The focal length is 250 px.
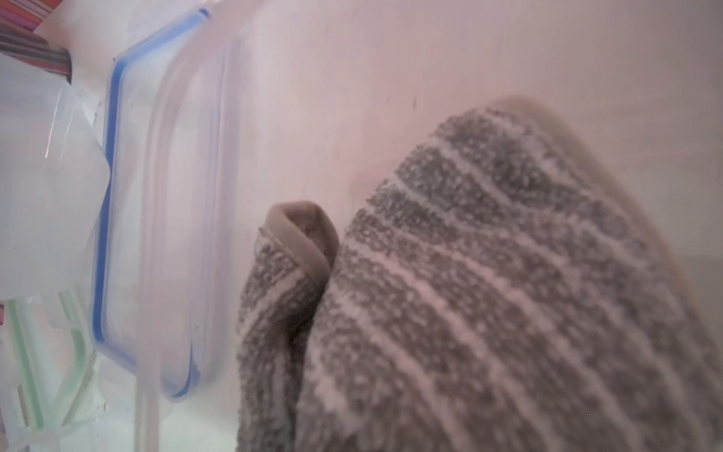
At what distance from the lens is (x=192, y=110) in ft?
0.58

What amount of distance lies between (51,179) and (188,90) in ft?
0.90

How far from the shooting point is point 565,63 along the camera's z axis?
8.7cm

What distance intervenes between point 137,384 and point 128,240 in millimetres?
108

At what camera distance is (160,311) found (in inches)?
7.40

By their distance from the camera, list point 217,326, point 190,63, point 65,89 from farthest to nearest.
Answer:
1. point 65,89
2. point 190,63
3. point 217,326

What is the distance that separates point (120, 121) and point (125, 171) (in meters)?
0.05

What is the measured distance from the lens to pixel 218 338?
0.523 ft

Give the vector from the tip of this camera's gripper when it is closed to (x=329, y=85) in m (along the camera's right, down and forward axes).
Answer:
(-0.011, -0.117, 0.034)

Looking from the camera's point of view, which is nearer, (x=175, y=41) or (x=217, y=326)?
(x=217, y=326)

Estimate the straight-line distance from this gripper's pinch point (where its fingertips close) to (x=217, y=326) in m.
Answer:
0.11

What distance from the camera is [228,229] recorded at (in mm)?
158

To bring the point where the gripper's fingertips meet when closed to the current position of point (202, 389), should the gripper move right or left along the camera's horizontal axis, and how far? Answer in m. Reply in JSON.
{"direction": "left", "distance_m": 0.096}

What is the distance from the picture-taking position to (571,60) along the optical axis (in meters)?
0.09

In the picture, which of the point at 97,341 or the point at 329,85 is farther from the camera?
the point at 97,341

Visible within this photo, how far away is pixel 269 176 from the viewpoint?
0.14 metres

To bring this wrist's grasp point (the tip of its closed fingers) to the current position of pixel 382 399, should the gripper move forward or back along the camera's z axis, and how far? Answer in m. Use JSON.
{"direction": "back", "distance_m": 0.046}

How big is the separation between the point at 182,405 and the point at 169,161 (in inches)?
6.38

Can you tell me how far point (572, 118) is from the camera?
85 mm

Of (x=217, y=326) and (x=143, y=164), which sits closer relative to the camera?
(x=217, y=326)

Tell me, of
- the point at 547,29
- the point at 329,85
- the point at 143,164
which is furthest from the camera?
the point at 143,164

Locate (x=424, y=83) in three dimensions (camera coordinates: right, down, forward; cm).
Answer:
(3.2, -5.6, 10.8)

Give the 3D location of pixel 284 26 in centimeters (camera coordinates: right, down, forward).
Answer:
(-3.7, -10.6, 14.4)

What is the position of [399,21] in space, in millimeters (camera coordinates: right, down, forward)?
(23, -85, 114)

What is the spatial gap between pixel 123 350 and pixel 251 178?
188 millimetres

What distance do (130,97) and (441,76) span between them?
0.26 meters

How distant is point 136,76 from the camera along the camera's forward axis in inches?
8.61
